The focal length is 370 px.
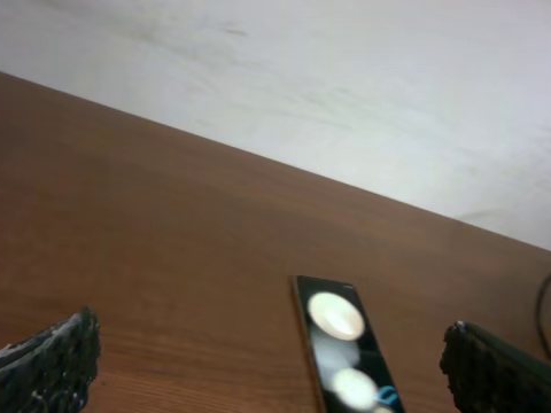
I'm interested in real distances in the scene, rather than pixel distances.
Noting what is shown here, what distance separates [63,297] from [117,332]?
50mm

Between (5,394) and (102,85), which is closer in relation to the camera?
(5,394)

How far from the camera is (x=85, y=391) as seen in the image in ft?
0.29

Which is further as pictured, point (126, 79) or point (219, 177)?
point (126, 79)

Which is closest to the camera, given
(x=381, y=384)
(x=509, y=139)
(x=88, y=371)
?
(x=88, y=371)

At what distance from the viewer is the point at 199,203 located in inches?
17.56

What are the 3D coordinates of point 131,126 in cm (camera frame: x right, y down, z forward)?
(-21.3, -11.8, 55.2)

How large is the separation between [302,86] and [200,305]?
381 millimetres

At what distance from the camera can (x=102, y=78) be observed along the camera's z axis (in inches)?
22.23

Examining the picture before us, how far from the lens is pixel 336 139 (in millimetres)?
612

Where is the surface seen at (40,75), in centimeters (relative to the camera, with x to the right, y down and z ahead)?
(-35.5, -19.9, 56.3)

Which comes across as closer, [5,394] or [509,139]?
[5,394]

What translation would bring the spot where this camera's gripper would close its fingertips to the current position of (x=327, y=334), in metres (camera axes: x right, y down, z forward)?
(0.047, 0.080, 0.237)

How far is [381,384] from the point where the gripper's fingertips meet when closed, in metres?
0.25

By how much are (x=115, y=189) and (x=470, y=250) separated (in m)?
0.54

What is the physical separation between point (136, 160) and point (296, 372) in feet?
1.08

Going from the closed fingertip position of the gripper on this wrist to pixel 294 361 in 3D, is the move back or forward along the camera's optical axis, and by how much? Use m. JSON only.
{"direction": "forward", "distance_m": 0.208}

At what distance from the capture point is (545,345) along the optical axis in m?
0.45

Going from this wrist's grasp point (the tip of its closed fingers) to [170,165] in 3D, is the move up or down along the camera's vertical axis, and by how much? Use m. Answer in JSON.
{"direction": "up", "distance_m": 0.088}

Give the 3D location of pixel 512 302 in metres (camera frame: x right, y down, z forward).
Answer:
(0.330, 0.133, 0.510)

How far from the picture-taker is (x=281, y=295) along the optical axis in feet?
1.19

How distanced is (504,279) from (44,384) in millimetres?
630

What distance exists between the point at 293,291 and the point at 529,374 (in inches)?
12.28

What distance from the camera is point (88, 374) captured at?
0.09 meters

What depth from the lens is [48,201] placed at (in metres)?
0.36

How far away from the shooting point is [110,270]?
0.32 m

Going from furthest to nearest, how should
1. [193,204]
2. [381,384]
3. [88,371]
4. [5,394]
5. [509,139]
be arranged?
[509,139]
[193,204]
[381,384]
[88,371]
[5,394]
